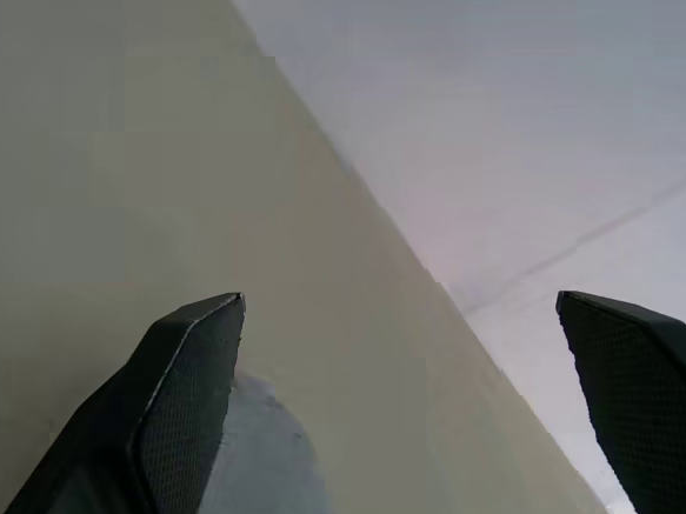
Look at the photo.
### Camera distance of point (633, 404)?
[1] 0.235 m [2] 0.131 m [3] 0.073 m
[3]

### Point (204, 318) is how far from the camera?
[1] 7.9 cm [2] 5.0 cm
[1]

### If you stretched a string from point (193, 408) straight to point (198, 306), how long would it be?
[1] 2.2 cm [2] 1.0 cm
[1]

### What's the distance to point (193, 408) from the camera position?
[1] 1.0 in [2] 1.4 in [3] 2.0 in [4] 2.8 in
[4]

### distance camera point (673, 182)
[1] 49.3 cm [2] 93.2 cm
[1]

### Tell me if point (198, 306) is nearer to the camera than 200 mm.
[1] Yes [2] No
[1]

